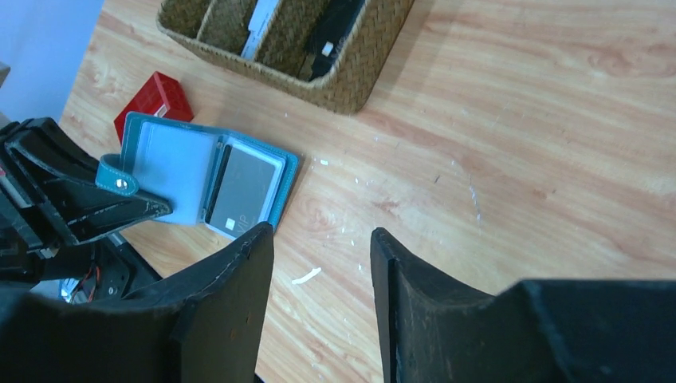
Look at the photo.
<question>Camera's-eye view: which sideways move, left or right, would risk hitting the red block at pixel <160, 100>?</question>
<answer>Left</answer>
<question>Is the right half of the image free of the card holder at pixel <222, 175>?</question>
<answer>Yes</answer>
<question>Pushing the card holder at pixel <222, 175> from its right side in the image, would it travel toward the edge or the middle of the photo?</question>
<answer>The edge</answer>
